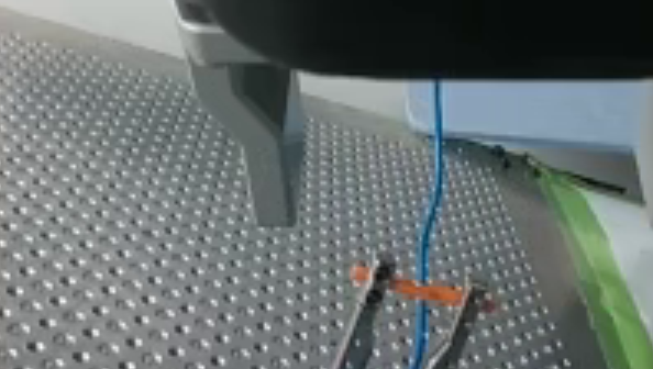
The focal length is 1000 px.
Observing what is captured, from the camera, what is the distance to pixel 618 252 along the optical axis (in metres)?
0.775

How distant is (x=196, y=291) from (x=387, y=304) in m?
0.114

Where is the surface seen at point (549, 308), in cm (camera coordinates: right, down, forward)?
(14.4, 8.0, 64.5)

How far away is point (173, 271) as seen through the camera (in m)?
0.551

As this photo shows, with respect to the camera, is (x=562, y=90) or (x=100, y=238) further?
(x=562, y=90)

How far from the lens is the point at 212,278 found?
557 mm

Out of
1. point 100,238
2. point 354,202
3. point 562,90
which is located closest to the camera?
point 100,238

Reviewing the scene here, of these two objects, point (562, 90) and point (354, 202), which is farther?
point (562, 90)

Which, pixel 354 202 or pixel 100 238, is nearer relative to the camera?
pixel 100 238

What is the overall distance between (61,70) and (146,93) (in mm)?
65

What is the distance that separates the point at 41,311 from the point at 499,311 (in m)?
0.278

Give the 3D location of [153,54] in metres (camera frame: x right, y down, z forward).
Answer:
(-0.149, -0.113, 0.877)

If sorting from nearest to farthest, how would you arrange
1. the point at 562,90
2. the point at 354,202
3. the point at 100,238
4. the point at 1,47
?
1. the point at 100,238
2. the point at 354,202
3. the point at 1,47
4. the point at 562,90

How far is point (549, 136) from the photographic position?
890mm

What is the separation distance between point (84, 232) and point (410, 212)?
0.823 feet

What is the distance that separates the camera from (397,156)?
2.691 ft

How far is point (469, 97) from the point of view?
0.941 m

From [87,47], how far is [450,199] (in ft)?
1.064

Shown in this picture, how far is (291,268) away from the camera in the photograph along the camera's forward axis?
59.4 cm

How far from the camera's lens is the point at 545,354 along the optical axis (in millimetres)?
587

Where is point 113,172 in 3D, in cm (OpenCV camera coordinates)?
(-13.3, -0.7, 64.2)

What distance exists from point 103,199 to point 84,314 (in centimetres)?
12.5

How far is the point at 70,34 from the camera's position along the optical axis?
0.854 metres
